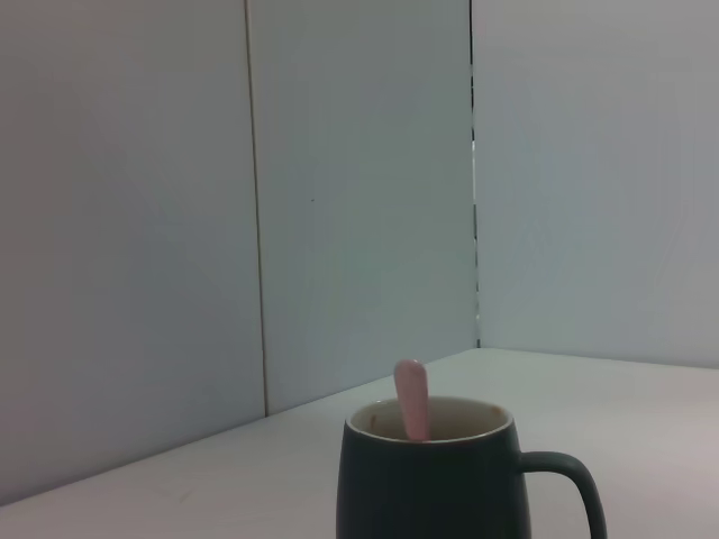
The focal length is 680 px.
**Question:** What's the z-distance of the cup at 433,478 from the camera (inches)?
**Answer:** 11.3

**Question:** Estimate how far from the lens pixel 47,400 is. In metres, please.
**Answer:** 0.498

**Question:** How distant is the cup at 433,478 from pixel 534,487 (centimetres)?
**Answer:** 20.3

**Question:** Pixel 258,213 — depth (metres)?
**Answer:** 0.636

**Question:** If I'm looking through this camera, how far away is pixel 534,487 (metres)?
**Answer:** 0.461

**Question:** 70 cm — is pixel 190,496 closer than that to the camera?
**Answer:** yes

